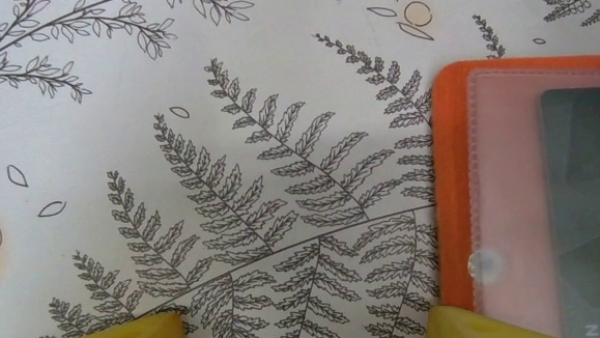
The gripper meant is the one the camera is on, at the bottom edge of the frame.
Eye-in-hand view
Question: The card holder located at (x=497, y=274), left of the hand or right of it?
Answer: right

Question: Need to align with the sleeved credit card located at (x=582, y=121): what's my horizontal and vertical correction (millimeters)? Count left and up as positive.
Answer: (-68, 42)

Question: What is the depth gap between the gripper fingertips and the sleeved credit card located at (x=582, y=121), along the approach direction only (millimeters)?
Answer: 25

